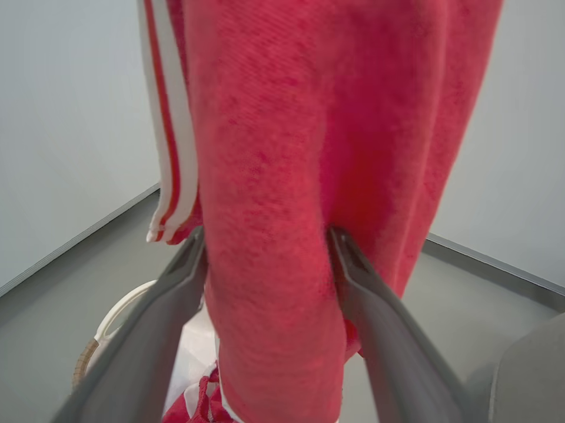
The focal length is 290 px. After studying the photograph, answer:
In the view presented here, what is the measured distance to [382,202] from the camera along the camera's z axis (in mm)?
106

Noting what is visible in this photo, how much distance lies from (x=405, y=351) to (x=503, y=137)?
53.8 centimetres

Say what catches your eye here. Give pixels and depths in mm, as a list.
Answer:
- hanging red cloth [272, 176]: 81 mm

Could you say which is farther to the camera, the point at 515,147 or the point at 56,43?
the point at 515,147

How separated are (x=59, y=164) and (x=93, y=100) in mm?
128

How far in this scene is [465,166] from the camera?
0.523 meters

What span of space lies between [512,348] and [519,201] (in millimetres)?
251

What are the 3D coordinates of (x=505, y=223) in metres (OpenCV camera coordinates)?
(0.403, 0.022, 0.545)

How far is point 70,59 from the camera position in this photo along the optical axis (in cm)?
42.1

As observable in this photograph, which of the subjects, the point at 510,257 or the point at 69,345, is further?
the point at 510,257

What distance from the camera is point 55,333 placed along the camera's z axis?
0.487 metres

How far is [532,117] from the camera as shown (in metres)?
0.439

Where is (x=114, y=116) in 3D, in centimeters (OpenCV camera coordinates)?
(-32.2, -18.4, 52.4)

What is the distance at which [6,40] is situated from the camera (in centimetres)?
34.1

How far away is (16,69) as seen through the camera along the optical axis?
36.3 centimetres

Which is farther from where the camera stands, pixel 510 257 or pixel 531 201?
pixel 510 257

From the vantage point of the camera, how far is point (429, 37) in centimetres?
8.0

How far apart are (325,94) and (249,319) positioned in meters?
0.078
